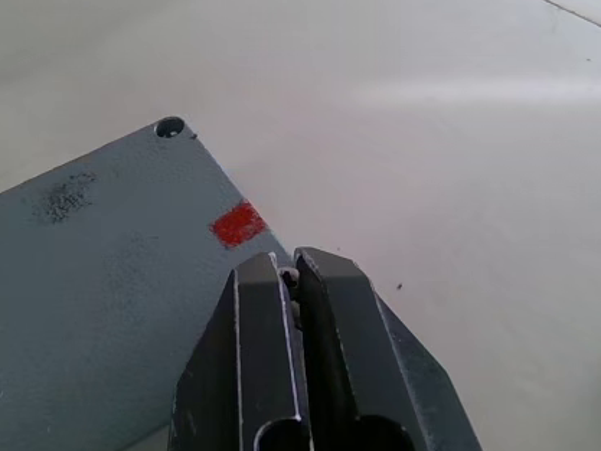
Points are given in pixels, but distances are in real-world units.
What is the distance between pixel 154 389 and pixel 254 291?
27 mm

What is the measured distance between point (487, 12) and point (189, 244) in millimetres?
202

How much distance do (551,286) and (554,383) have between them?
3.1 centimetres

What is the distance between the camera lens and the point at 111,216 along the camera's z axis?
0.12 m

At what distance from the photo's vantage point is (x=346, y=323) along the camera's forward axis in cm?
7.2

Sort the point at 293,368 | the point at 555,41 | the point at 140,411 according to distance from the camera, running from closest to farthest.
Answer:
the point at 293,368, the point at 140,411, the point at 555,41

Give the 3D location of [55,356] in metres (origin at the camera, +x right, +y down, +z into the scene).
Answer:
(-0.045, 0.024, 0.100)

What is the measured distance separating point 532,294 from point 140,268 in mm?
114

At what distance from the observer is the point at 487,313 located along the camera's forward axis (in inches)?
6.51

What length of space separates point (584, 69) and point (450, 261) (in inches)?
4.36

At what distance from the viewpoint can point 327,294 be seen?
7.9cm

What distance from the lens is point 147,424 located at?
91 mm

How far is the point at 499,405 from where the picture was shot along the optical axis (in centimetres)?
14.8

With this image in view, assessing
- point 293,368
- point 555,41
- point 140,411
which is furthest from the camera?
point 555,41

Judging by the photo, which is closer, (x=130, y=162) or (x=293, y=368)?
(x=293, y=368)

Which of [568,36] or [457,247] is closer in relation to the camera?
[457,247]

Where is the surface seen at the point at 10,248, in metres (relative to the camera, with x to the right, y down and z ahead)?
(-0.063, 0.005, 0.117)

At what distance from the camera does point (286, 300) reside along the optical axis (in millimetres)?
81

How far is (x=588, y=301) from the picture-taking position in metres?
0.17

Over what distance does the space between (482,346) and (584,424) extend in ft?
0.10

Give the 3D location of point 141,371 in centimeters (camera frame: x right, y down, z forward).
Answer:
(-2.8, 2.6, 9.7)

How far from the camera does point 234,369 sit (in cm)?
6.6

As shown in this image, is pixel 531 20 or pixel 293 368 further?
pixel 531 20
